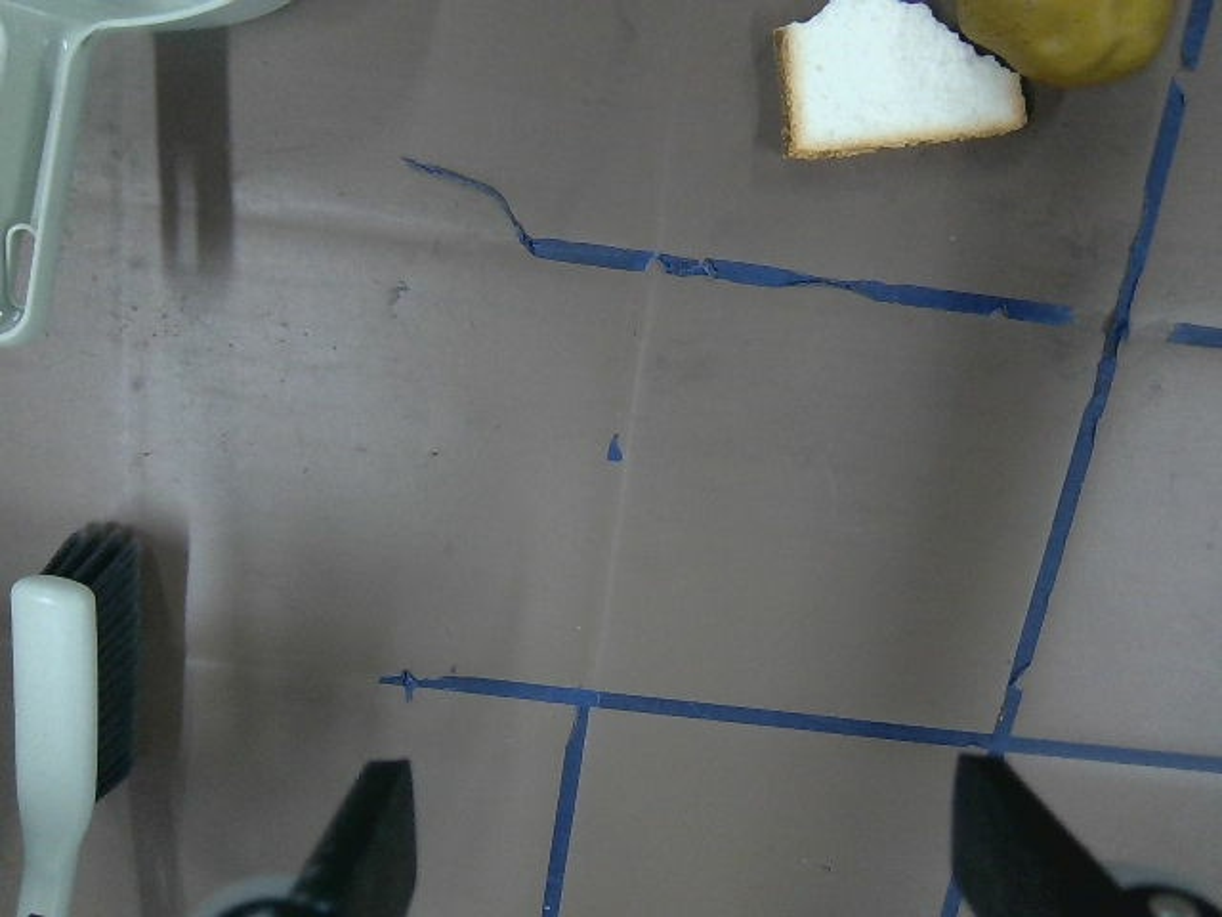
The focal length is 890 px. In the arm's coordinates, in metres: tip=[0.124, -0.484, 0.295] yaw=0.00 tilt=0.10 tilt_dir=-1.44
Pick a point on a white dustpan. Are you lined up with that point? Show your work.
White dustpan: at (44, 33)
Where the gripper would land: (631, 450)
Error right in the picture ≈ -0.232 m
Error up in the picture ≈ 0.189 m
Picture right, in the arm's axes = (cos(yaw), sin(yaw)) = (cos(0.00), sin(0.00)) = (1.000, 0.000)
Picture up, in the arm's axes = (-sin(yaw), cos(yaw)) = (0.000, 1.000)
Move = error right * picture right + error up * picture up = -0.232 * (1.000, 0.000) + 0.189 * (0.000, 1.000) = (-0.232, 0.189) m
Goal = tip + move = (0.124, -0.484) + (-0.232, 0.189) = (-0.108, -0.295) m
Distance to move = sqrt((-0.232)^2 + 0.189^2) = 0.299 m
Lined up (within 0.02 m)? 0.299 >= 0.02, so no
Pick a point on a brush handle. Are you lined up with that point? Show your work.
Brush handle: at (52, 610)
Where the gripper would land: (631, 450)
Error right in the picture ≈ -0.272 m
Error up in the picture ≈ -0.057 m
Picture right, in the arm's axes = (cos(yaw), sin(yaw)) = (cos(0.00), sin(0.00)) = (1.000, 0.000)
Picture up, in the arm's axes = (-sin(yaw), cos(yaw)) = (0.000, 1.000)
Move = error right * picture right + error up * picture up = -0.272 * (1.000, 0.000) + (-0.057) * (0.000, 1.000) = (-0.272, -0.057) m
Goal = tip + move = (0.124, -0.484) + (-0.272, -0.057) = (-0.148, -0.541) m
Distance to move = sqrt((-0.272)^2 + (-0.057)^2) = 0.278 m
Lined up (within 0.02 m)? 0.278 >= 0.02, so no
